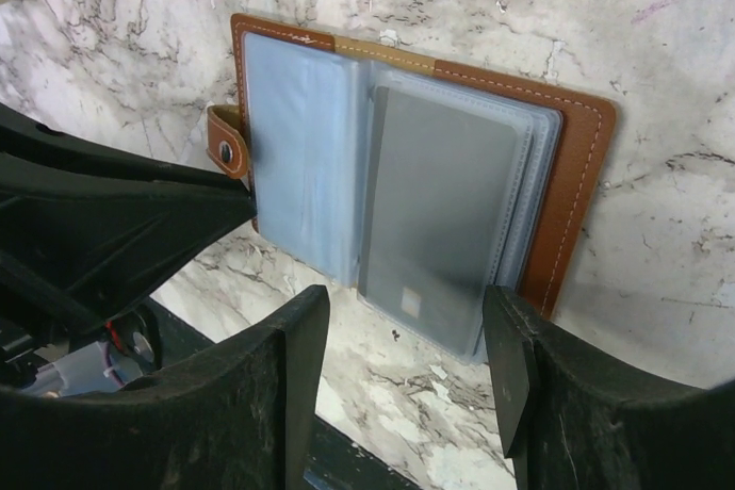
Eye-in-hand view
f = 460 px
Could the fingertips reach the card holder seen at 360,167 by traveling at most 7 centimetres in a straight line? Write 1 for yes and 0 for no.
1
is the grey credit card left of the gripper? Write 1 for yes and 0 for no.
0
